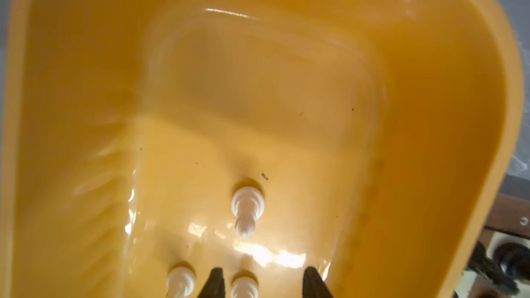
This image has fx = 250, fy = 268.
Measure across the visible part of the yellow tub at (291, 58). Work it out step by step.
Physical size ≈ 16.7 cm
Edge pixels: (3, 144), (514, 144)
Apparent size = 514 - 3 = 511 px
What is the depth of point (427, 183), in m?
0.107
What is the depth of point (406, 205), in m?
0.117
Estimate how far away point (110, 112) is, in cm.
12.5
